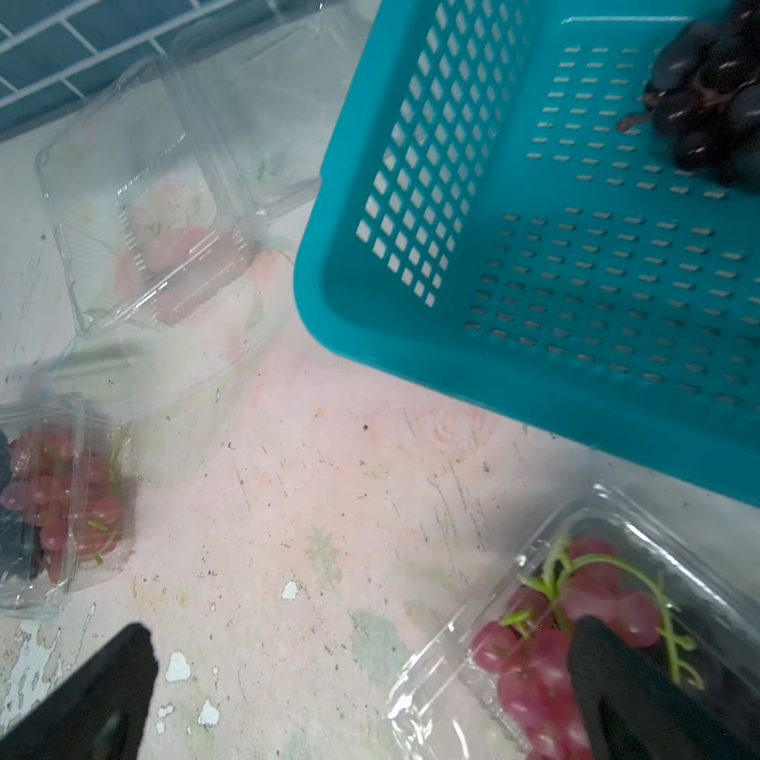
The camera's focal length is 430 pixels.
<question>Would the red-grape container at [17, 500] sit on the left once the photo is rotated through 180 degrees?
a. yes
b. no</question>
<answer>b</answer>
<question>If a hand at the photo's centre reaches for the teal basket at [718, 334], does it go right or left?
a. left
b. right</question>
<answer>b</answer>
